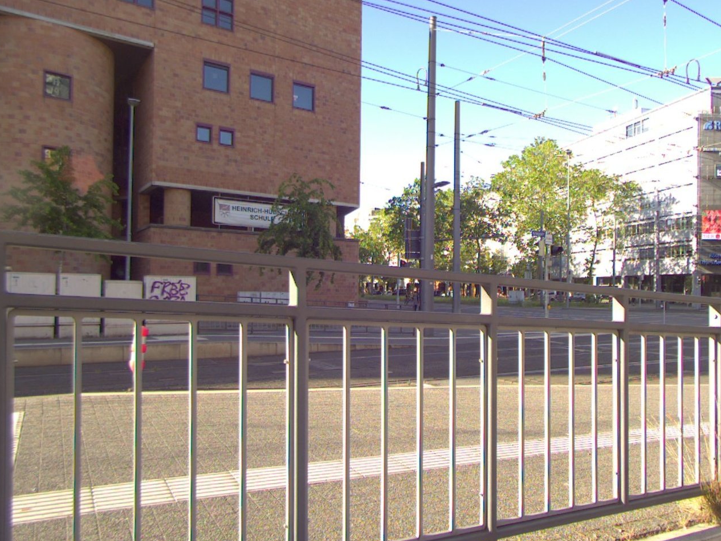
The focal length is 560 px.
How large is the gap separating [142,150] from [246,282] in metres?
8.38

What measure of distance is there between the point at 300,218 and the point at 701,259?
5721 centimetres

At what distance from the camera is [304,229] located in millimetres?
25443

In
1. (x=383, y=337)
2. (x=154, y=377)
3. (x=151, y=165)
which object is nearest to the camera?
(x=154, y=377)

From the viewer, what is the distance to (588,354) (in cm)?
1171

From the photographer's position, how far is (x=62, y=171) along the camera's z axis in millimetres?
21719

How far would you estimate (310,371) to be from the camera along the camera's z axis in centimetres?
910

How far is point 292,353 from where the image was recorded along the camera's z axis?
457 inches

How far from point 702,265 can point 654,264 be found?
5.63m

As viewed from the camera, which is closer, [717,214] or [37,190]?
[37,190]

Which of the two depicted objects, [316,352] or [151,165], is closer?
[316,352]

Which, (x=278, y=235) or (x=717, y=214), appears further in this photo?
(x=717, y=214)

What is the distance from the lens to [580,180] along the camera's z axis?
2511 inches

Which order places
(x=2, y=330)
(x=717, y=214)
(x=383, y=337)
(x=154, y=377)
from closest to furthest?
(x=154, y=377) < (x=2, y=330) < (x=383, y=337) < (x=717, y=214)

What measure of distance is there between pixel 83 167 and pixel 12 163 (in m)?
2.83

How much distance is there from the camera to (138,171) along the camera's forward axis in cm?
3067

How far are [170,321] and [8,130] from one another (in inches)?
701

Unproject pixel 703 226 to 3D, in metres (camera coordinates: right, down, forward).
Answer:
(39.68, -4.86, 63.73)

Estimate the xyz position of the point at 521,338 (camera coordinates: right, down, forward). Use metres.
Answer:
(4.53, 1.84, 15.57)

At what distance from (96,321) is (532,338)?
36.5ft

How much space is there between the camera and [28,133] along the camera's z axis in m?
25.7

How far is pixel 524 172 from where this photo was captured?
6831cm

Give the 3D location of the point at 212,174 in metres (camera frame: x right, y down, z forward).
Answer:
(-7.78, -4.85, 30.04)
